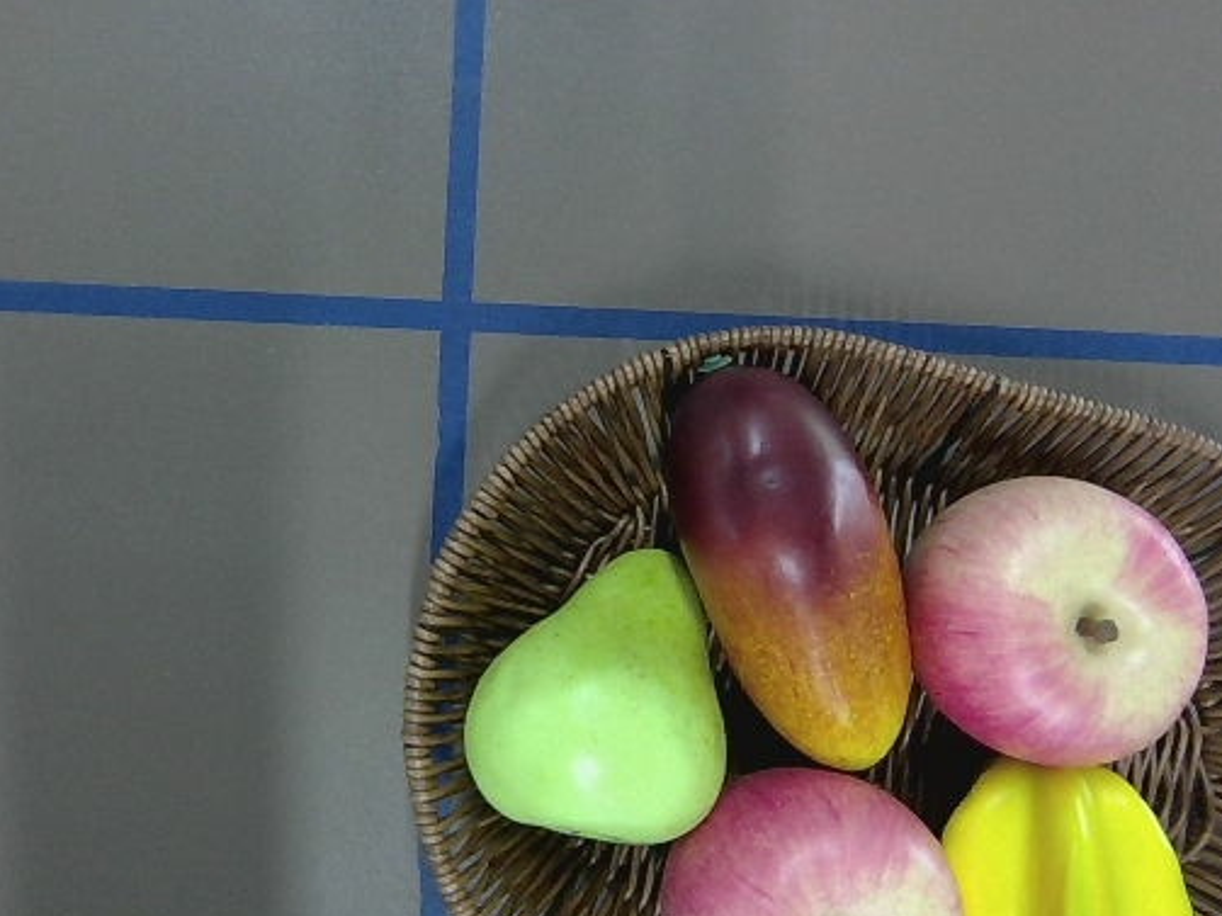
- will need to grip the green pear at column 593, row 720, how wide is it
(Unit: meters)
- It's about 0.072 m across.
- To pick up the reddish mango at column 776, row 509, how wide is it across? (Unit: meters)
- I'd estimate 0.055 m.
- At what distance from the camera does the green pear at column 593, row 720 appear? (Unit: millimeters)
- 308 mm.
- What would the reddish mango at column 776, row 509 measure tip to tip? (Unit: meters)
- Roughly 0.121 m.
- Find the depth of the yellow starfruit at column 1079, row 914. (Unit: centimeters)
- Close to 31.6 cm.
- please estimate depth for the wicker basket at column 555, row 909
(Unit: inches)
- Somewhere near 13.7 in.
